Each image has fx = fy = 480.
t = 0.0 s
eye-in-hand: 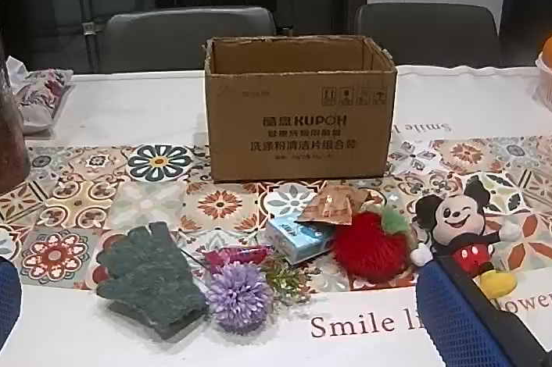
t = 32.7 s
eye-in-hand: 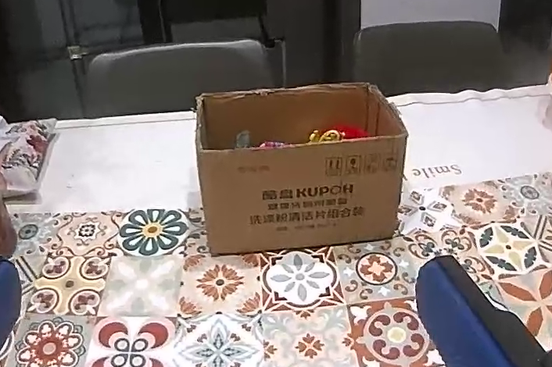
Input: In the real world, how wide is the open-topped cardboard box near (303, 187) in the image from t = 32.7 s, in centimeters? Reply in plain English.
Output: The open-topped cardboard box near (303, 187) in the image from t = 32.7 s: about 22.8 cm.
